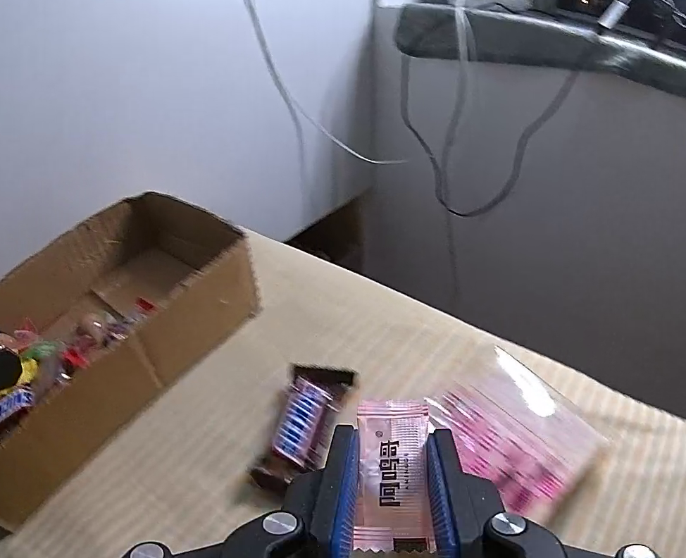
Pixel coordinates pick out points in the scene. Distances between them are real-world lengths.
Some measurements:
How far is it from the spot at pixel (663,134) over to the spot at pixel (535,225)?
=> They're about 22.9 centimetres apart.
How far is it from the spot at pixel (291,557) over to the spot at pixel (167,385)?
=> They're about 22.4 centimetres apart.
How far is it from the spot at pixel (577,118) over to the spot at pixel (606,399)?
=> They're about 37.1 centimetres apart.
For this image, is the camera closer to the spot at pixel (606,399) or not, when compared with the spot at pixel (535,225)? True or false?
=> true
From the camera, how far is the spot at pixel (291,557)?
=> Roughly 6.8 centimetres from the viewpoint.
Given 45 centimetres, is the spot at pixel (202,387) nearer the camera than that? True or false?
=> true
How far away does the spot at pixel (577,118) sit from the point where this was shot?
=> That's 45.1 centimetres.
